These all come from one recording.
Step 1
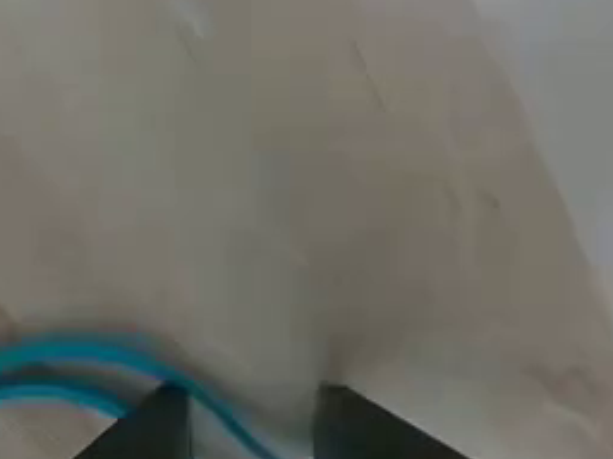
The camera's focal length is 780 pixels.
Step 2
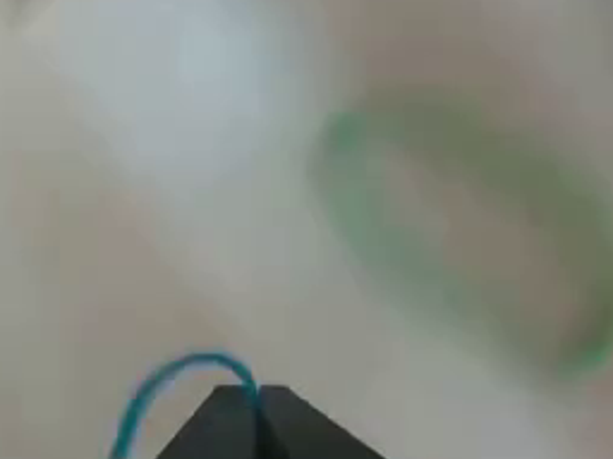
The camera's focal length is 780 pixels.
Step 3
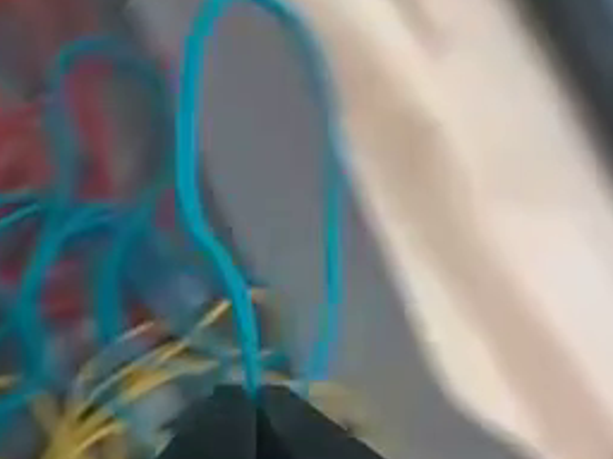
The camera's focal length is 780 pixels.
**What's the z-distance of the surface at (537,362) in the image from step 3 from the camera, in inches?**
11.8 inches

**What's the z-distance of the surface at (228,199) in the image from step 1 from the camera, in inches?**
3.6 inches

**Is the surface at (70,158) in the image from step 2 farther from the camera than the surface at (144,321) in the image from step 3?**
no

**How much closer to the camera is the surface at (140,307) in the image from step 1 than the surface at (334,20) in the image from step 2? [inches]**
2.3 inches

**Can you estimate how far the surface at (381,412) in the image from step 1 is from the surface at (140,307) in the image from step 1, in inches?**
1.3 inches

